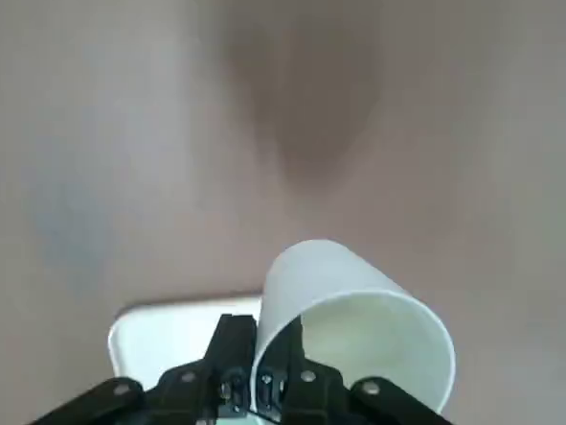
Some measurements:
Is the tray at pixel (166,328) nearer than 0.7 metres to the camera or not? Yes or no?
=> Yes
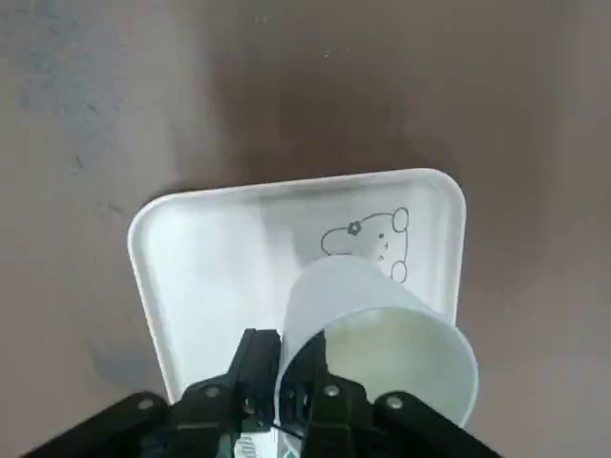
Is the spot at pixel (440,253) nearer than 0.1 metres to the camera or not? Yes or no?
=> No
